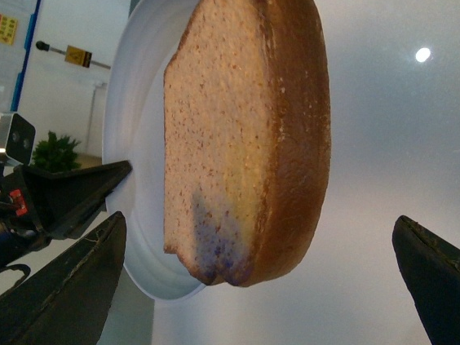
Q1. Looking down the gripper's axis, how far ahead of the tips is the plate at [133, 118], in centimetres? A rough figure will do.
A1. About 20 cm

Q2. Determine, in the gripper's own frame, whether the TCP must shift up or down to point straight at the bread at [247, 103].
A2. Up

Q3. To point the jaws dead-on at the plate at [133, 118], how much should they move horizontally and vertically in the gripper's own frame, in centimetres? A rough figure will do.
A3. Left: 10 cm, down: 5 cm

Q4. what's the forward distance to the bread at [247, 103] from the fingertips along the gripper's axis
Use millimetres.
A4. About 14 mm

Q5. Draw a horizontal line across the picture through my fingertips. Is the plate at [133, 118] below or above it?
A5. Above

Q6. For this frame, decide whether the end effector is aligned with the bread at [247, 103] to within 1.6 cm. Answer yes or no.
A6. No

